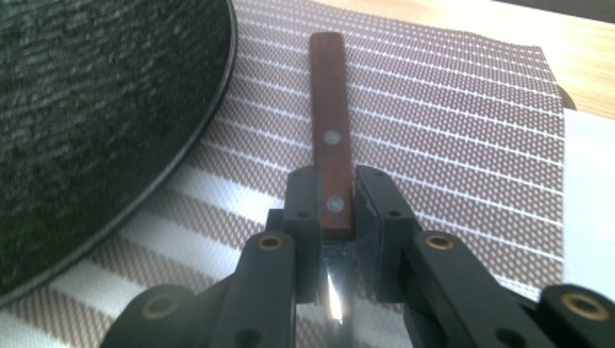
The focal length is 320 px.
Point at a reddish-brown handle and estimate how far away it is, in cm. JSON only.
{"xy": [327, 61], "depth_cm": 12.2}
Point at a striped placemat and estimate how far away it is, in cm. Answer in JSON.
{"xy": [457, 119], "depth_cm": 13.0}
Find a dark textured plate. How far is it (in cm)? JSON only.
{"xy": [116, 67], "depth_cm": 13.9}
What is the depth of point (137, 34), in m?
0.15
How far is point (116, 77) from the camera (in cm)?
13.6
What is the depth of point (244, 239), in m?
0.11
